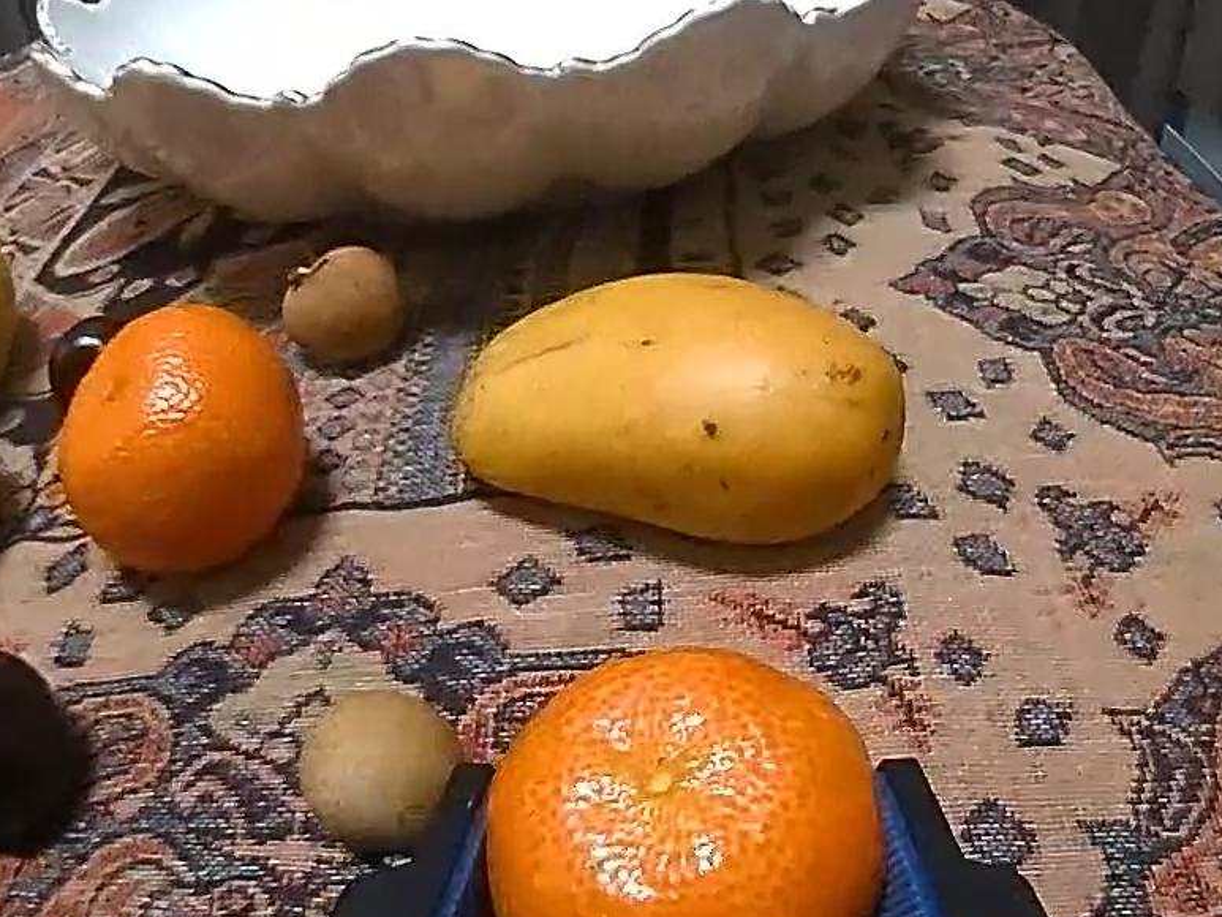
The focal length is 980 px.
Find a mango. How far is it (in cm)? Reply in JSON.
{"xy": [682, 403], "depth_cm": 14.5}
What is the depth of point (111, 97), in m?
0.182
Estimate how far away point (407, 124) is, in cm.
17.3
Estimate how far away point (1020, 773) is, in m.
0.134
